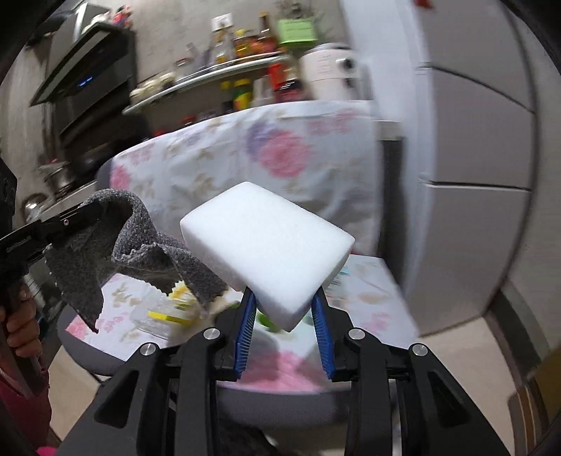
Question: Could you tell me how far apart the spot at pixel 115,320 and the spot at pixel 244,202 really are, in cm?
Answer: The spot at pixel 115,320 and the spot at pixel 244,202 are 44.4 cm apart.

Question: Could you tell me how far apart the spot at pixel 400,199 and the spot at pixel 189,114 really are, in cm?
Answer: The spot at pixel 400,199 and the spot at pixel 189,114 are 93.9 cm apart.

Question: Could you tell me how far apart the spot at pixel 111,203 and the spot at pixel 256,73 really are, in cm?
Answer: The spot at pixel 111,203 and the spot at pixel 256,73 are 84.9 cm apart.

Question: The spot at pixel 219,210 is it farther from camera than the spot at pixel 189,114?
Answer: no

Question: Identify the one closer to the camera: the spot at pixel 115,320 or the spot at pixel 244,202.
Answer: Of the spot at pixel 115,320 and the spot at pixel 244,202, the lower depth value goes to the spot at pixel 244,202.

